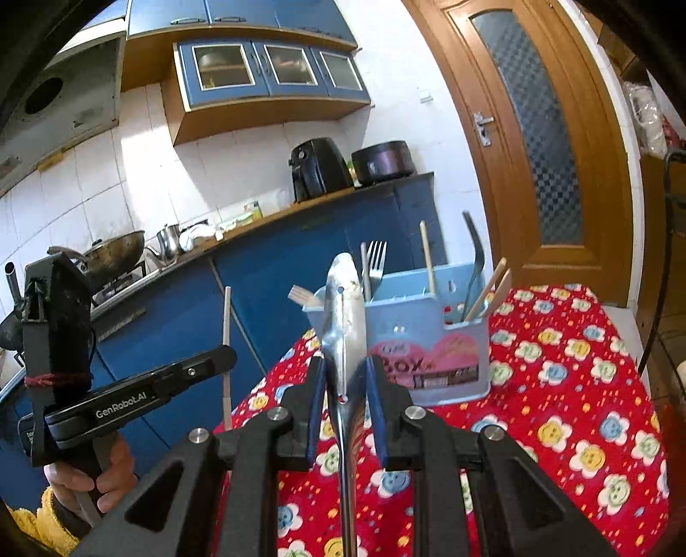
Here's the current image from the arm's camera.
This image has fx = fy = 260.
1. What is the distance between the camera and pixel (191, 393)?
It's 0.579 m away.
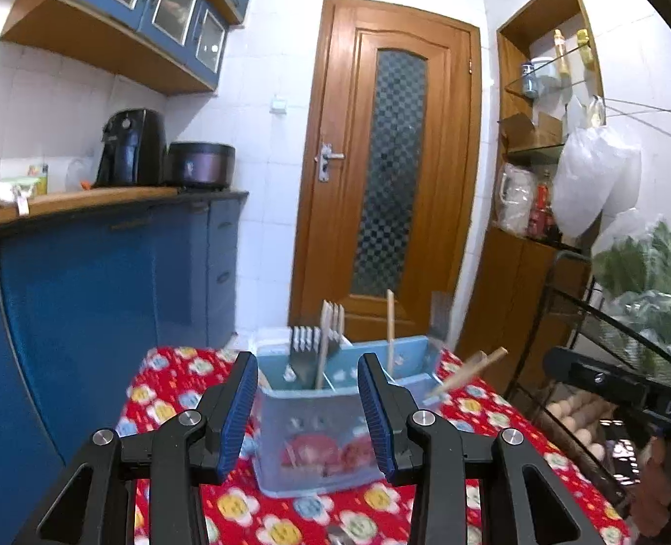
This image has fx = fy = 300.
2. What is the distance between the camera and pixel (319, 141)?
It's 1.353 m away.
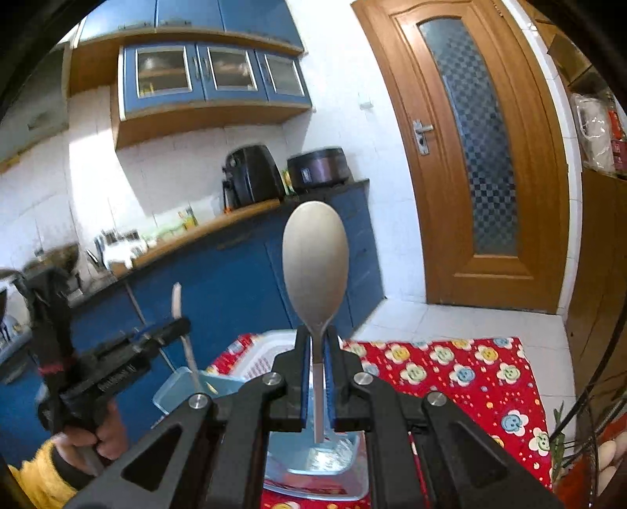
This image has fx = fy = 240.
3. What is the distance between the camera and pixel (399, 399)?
It's 0.070 m away.
